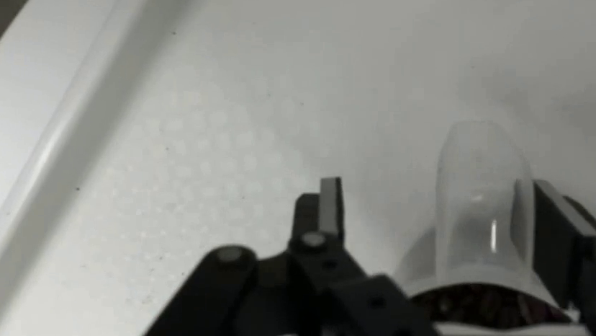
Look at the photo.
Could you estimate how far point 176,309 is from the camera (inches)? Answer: 4.0 inches or so.
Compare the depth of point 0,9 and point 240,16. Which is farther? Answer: Point 0,9, I'd say.
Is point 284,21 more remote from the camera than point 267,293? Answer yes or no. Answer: yes
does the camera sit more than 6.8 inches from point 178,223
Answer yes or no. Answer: yes
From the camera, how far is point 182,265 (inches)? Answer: Estimated at 10.6 inches.
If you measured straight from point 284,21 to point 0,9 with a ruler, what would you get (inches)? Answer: Around 48.7 inches, point to point.
